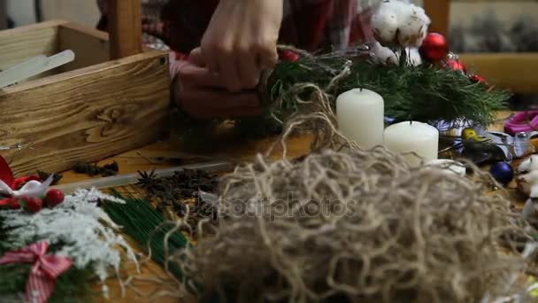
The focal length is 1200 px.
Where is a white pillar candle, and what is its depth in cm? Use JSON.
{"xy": [361, 117], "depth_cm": 125.2}
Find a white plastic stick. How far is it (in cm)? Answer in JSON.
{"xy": [136, 176], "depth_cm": 129.6}
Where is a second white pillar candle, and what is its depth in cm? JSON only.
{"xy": [413, 141], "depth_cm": 123.4}
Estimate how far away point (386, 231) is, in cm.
95.6
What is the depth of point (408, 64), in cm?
134.0
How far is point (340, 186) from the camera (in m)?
1.016
